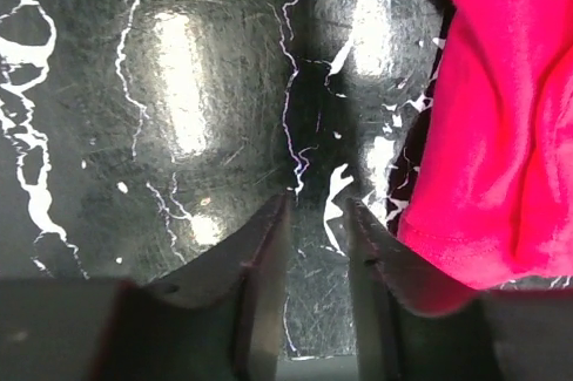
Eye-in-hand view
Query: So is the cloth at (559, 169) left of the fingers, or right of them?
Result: Right.
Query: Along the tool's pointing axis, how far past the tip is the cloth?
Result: 1.3 centimeters.
